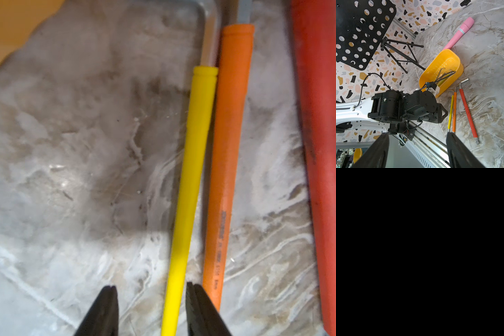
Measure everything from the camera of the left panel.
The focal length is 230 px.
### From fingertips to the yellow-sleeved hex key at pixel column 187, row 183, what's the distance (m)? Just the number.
0.046

